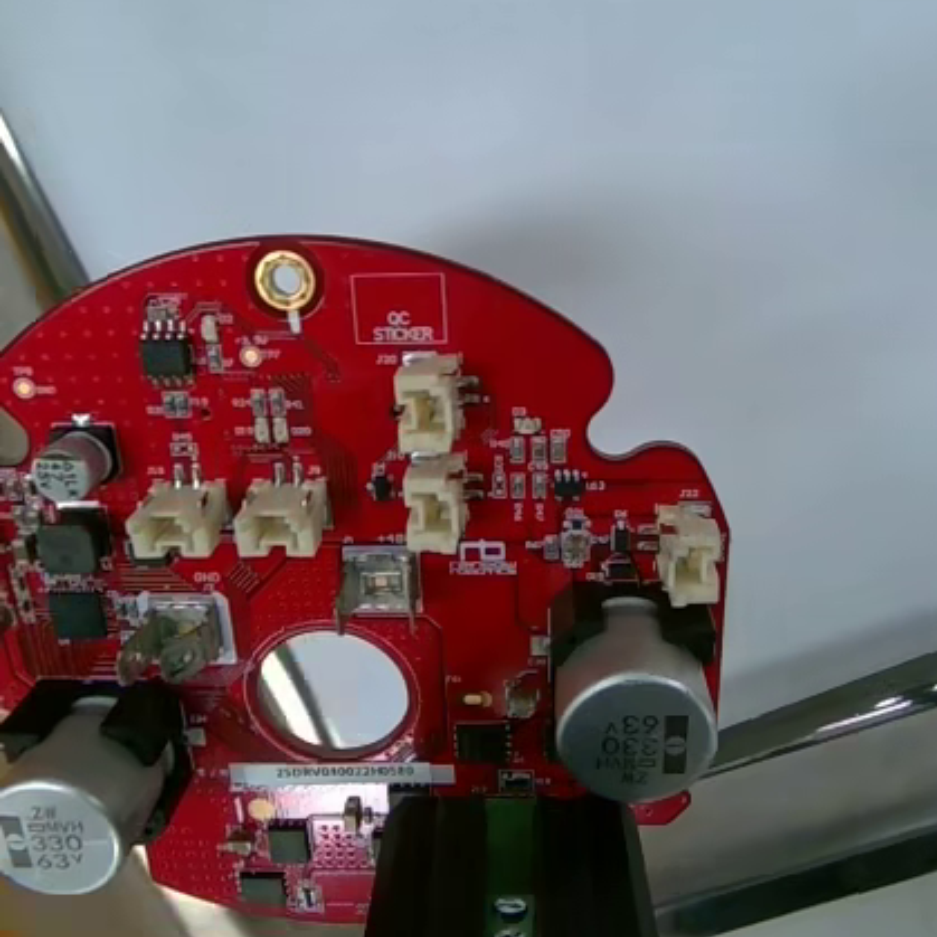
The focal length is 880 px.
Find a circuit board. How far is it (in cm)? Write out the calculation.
Position in the image: (247, 452)
Edge pixels: (86, 683), (611, 380)
Span in pixels = √((611 - 86)² + (683 - 380)²) = 606 px
True span ≈ 7.2 cm
Distance = focal length × true span / span in pixels = 880 × 7.2 / 606 = 10.5 cm
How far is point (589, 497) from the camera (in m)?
0.098
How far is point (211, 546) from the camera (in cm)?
9.6
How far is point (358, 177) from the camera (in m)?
0.147
